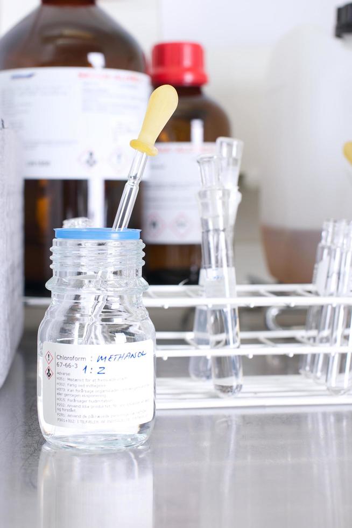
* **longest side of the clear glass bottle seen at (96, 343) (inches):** 4.3
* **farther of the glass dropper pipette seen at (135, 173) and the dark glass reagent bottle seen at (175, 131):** dark glass reagent bottle
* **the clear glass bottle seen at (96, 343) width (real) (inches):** 2.3
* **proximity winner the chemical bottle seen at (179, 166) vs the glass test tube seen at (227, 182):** glass test tube
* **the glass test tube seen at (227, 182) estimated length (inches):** 5.9
